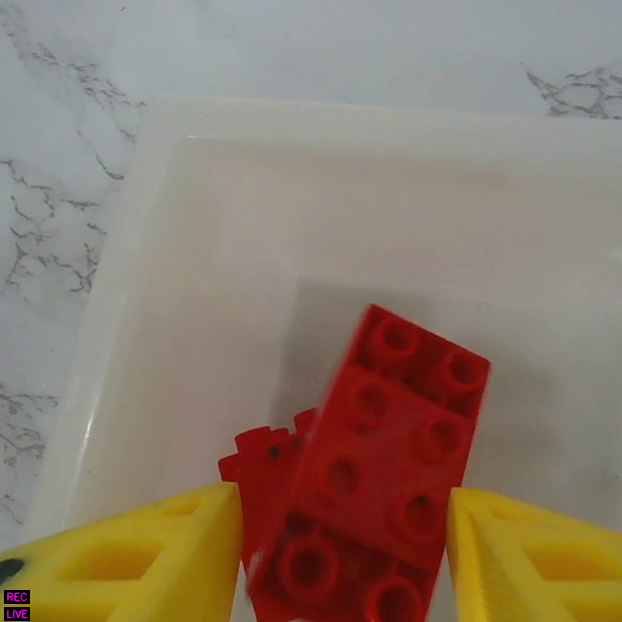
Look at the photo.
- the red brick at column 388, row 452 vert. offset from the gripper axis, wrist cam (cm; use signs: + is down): -0.8
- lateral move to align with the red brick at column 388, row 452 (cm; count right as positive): +0.8
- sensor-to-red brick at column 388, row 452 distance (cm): 9.6
